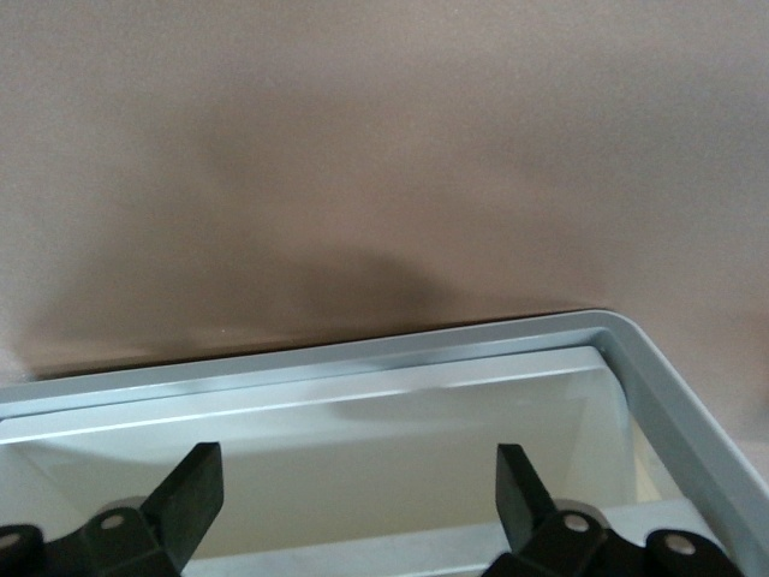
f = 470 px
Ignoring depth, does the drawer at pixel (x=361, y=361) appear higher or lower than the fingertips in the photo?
In the photo, the drawer at pixel (x=361, y=361) appears higher than the fingertips.
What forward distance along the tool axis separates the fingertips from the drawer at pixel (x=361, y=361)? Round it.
0.03 metres in the pointing direction.
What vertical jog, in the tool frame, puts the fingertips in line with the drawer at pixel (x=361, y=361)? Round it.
The gripper should go 0.03 metres up.
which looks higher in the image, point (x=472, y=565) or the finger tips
In the image, the finger tips appear higher than point (x=472, y=565).
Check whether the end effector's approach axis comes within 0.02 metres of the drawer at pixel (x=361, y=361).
no
